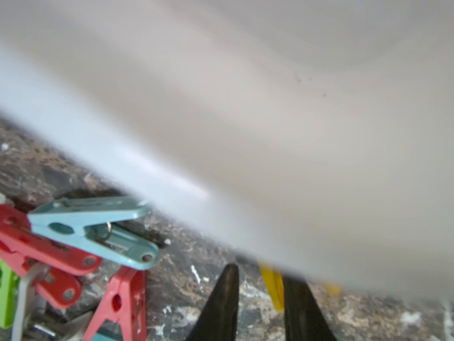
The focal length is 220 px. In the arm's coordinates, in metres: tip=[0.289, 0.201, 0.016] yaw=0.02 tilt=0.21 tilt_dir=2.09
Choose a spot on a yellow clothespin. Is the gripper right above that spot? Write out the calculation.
Yellow clothespin: pixel (273, 290)
Where the gripper would land: (261, 275)
Error right in the picture ≈ 0.005 m
Error up in the picture ≈ -0.002 m
Picture right, in the arm's axes = (cos(yaw), sin(yaw)) = (cos(0.02), sin(0.02)) = (1.000, 0.020)
Picture up, in the arm's axes = (-sin(yaw), cos(yaw)) = (-0.020, 1.000)
Move = error right · picture right + error up · picture up = 0.005 · (1.000, 0.020) + (-0.002) · (-0.020, 1.000) = (0.005, -0.002) m
Target = tip + move = (0.289, 0.201) + (0.005, -0.002) = (0.294, 0.199) m
Length of the move = √(0.005² + (-0.002)²) = 0.005 m
Lined up (within 0.02 m)? 0.005 < 0.02, so yes
